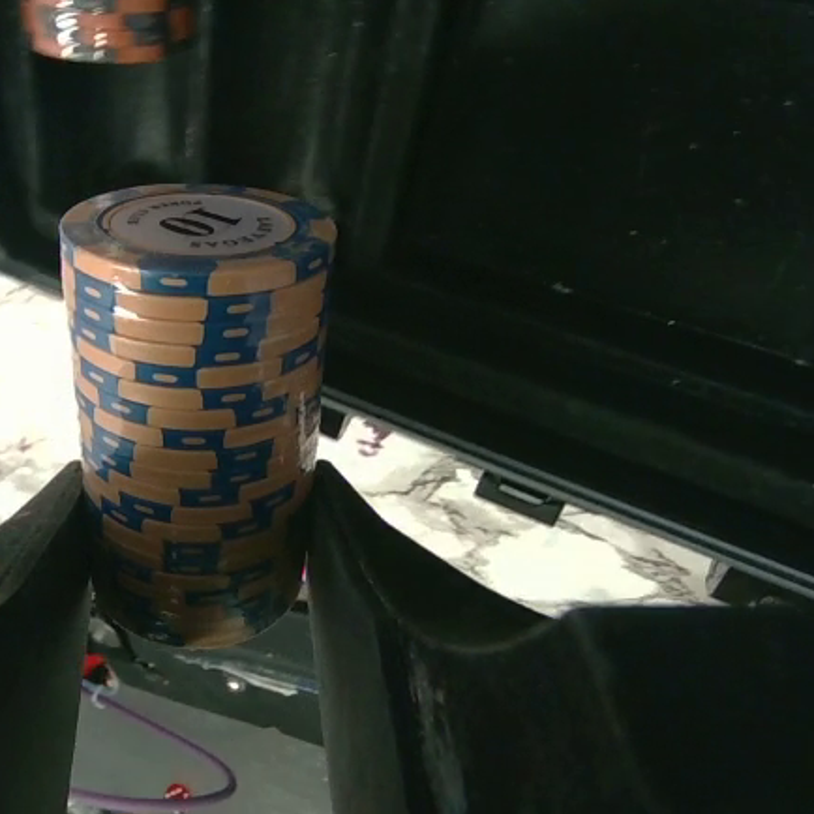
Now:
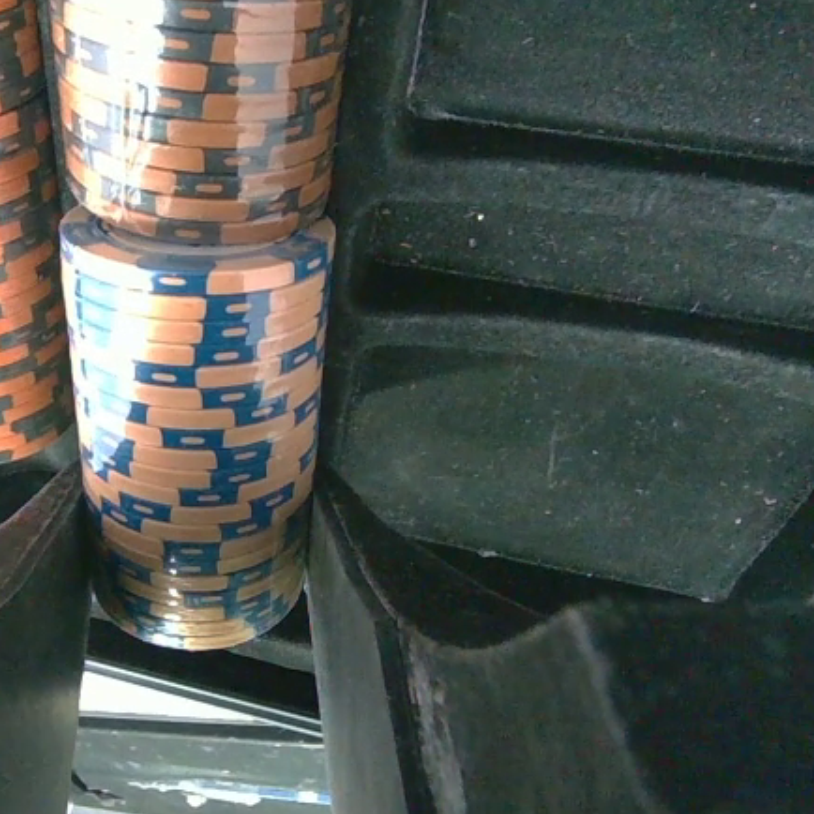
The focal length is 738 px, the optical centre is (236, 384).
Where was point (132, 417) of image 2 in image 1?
moved
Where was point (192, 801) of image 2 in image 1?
[232, 686]
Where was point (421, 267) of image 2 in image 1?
out of view
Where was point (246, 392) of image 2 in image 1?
moved
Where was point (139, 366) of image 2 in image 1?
moved
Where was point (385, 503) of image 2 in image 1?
[463, 218]
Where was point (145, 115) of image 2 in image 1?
out of view
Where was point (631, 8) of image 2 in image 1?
out of view
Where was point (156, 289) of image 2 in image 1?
moved
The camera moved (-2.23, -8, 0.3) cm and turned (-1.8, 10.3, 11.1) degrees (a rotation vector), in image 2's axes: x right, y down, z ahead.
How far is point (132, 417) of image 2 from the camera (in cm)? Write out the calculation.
Match in image 1: it moved, so can't triangulate
Estimated depth ≈ 10.6 cm
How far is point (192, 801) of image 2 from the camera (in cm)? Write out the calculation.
Match in image 1: (232, 686)
Lens distortion: small
Corrected for the turn = (232, 686) rotated by (1.8, -10.3, -11.1) degrees = (156, 670)
Parallax in y = 670 − 801 = -131 px
Pixels from centre = 670 − 384 = 286 px
Depth = (focal length × move down − pixels from centre × move ahead) ÷ parallax = (738 × (-8) − 286 × 0.3) ÷ (-131) = (-5904 − 85.8) ÷ (-131) = -5989.8 ÷ (-131) = 45.7 cm
